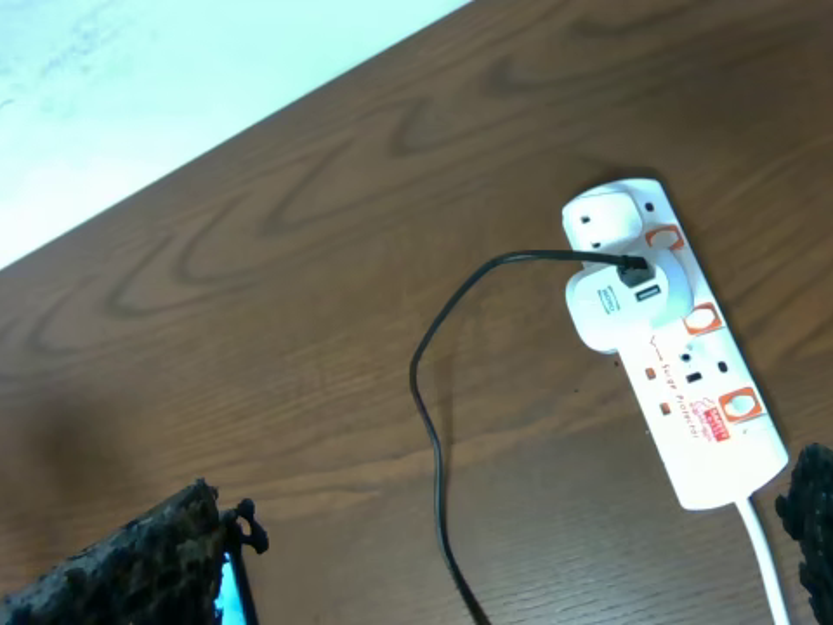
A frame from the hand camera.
[request] Determine the left-right offset of the power strip at (649,318) from the fingertips. In inches, please. Positive means right.
[reply] 3.7
[request] tcp to the power strip at (649,318) along the approach axis, how far
In inches, please.
[reply] 8.6
